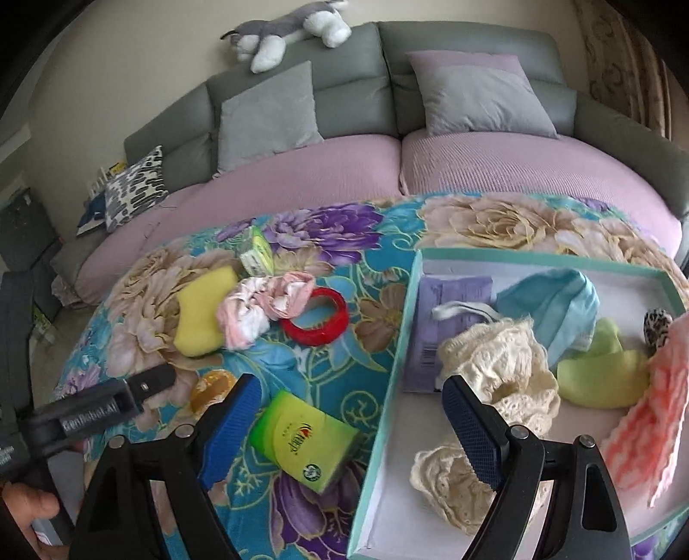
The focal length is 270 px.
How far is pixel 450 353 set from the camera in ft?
0.434

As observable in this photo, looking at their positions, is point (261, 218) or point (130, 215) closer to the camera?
point (261, 218)

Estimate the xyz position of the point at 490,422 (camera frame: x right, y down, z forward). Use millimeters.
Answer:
(47, 39, 73)

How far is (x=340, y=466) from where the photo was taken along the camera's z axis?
0.441ft

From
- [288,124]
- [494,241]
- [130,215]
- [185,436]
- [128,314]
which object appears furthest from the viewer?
[130,215]

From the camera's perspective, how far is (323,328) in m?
0.210

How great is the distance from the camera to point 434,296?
0.197 metres

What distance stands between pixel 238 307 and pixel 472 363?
0.585 feet

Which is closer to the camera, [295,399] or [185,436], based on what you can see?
[185,436]

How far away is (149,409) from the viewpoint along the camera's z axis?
8.05 inches

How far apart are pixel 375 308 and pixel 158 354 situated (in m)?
0.256

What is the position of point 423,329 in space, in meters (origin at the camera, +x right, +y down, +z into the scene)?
(0.052, 0.018, 0.181)

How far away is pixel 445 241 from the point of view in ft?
0.872

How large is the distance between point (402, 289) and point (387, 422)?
0.418ft

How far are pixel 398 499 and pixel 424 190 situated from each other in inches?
17.40

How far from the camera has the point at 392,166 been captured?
0.531 metres

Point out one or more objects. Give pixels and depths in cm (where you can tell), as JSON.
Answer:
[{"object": "curved yellow foam sponge", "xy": [200, 312], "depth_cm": 23.2}, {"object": "floral-print cloth", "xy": [379, 241], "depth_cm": 28.9}, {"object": "cream lace cloth", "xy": [495, 366]}, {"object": "red plastic ring", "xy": [314, 317]}, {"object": "teal-rimmed shallow box", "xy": [396, 418], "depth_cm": 15.8}, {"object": "green wrapped packet", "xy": [304, 440], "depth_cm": 14.4}]

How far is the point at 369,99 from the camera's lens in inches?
28.05
